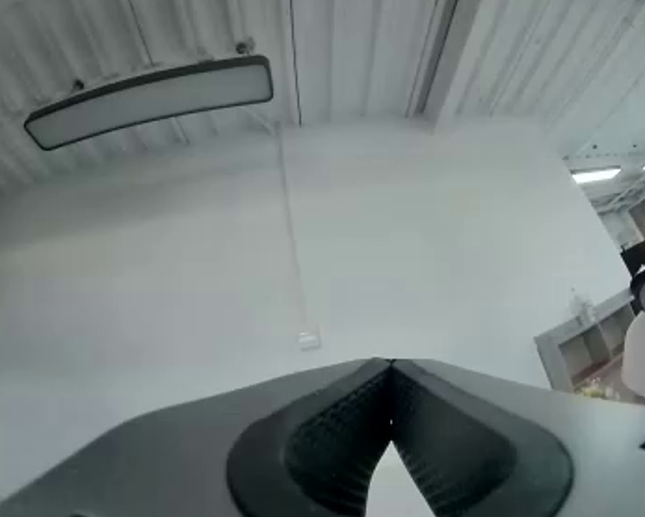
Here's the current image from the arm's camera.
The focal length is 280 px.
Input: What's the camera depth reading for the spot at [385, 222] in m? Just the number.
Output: 1.40
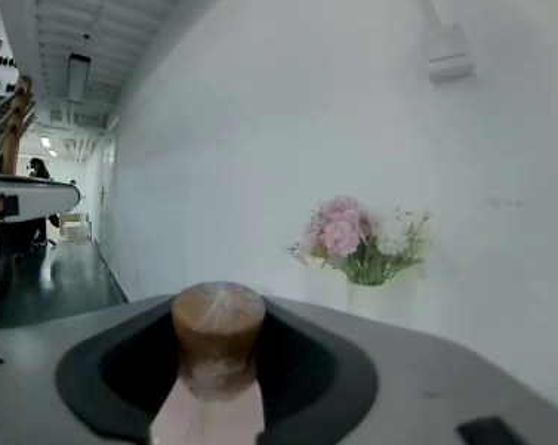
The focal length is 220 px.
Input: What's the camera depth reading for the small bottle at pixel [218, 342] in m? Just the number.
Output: 0.09
